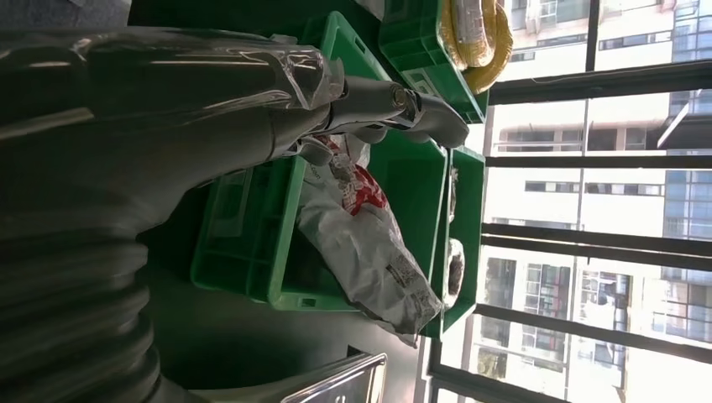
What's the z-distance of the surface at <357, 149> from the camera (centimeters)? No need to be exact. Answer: 47cm
